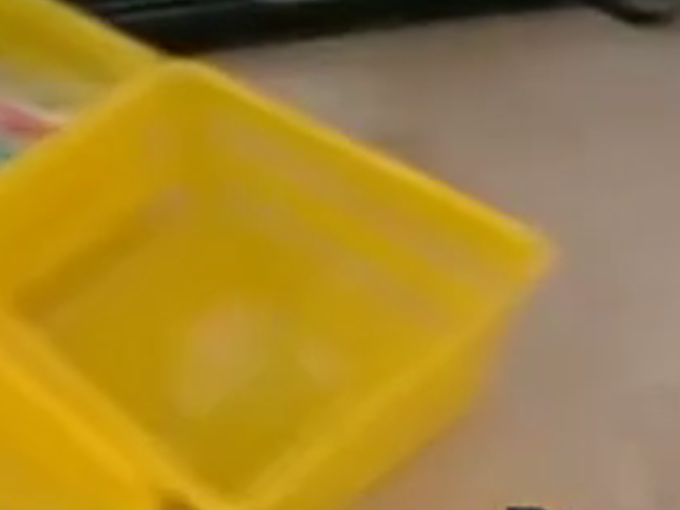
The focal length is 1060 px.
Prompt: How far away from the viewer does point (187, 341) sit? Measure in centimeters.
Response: Point (187, 341) sits about 34.2cm away.

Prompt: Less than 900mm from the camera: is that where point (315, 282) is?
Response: Yes.

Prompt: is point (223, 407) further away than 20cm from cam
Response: Yes.

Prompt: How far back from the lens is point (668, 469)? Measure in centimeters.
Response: Looks like 29.2cm.

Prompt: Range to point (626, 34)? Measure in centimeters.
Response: The depth is 43.1cm.

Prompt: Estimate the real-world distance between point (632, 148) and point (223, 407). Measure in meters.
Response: The distance is about 0.168m.

